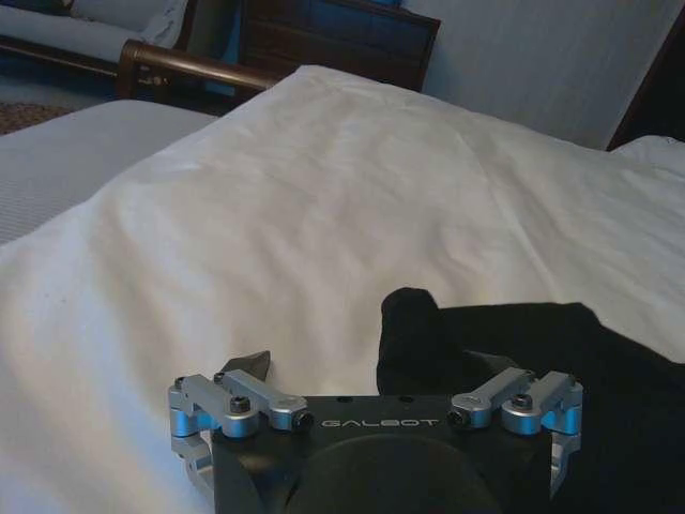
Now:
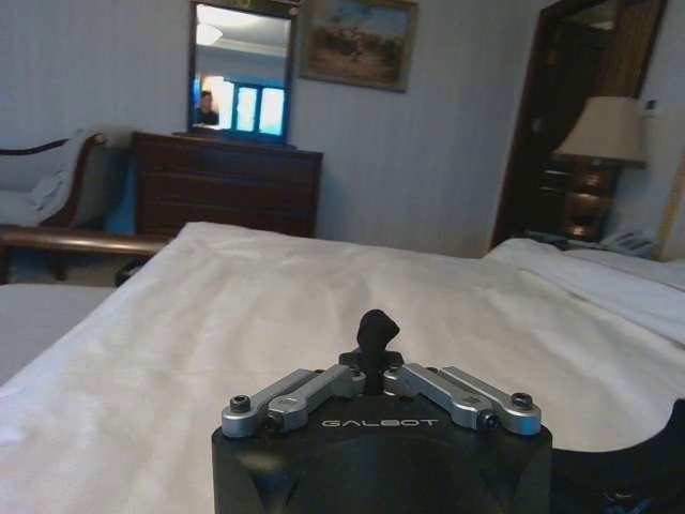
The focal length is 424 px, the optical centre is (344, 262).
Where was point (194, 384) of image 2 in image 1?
[338, 171]
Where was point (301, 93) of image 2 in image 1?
out of view
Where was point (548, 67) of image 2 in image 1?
out of view
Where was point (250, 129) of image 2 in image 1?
out of view
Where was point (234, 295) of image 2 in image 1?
[361, 120]
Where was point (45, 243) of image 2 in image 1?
[169, 65]
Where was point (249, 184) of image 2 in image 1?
[355, 48]
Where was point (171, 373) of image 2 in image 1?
[315, 159]
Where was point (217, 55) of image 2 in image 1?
out of view
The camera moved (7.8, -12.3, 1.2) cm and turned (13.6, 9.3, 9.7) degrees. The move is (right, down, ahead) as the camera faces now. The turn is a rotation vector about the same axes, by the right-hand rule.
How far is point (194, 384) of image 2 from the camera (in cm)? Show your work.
Match in image 1: (338, 171)
Lens distortion: small
Without the rotation = (338, 171) rotated by (-13.6, -9.3, -9.7) degrees = (262, 280)
Disparity in y = 280 - 384 = -104 px
Pixels from centre = 280 - 262 = 18 px
Depth = (focal length * move down - pixels from centre * move ahead) / disparity = (424 * (-12.3) - 18 * 1.2) / (-104) = (-5215.2 - 21.6) / (-104) = -5236.8 / (-104) = 50.4 cm
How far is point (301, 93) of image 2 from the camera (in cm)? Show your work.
Match in image 1: out of view, so can't triangulate
Depth by eye: about 304.6 cm
